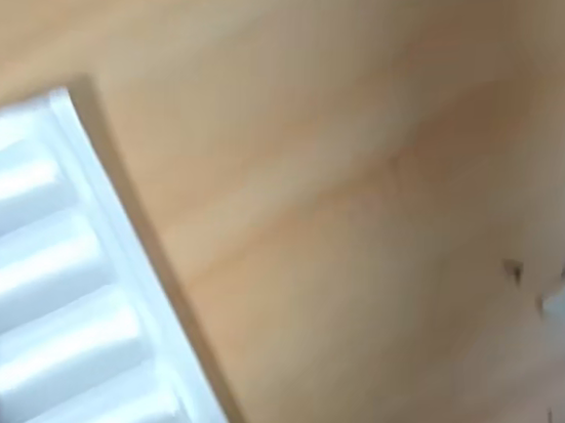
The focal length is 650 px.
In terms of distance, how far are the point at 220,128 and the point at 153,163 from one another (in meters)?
0.042

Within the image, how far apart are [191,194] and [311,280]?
8.2cm

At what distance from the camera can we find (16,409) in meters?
0.334

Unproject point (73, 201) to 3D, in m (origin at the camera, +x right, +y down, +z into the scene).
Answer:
(-0.108, -0.004, 0.344)

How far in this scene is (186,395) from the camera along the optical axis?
332mm

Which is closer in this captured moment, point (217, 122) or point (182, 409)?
point (182, 409)

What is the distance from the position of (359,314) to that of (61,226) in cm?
16.8

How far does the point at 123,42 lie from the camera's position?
37.1 centimetres

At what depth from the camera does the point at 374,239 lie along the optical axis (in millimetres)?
368

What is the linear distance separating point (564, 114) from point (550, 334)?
0.426 feet

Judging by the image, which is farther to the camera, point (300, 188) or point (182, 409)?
point (300, 188)

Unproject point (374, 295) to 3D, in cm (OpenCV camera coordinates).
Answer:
(5.3, 4.9, 36.5)

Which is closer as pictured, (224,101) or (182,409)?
(182,409)

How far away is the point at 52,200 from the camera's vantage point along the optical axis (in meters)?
0.345

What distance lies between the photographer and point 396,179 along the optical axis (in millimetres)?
372

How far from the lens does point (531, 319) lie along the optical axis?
1.211ft

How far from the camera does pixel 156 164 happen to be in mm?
361

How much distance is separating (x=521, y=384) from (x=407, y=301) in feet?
0.273

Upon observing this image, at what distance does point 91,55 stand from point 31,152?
0.067m

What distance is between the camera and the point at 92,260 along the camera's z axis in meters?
0.344

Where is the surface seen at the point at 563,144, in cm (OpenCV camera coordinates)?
(16.6, -3.8, 38.5)
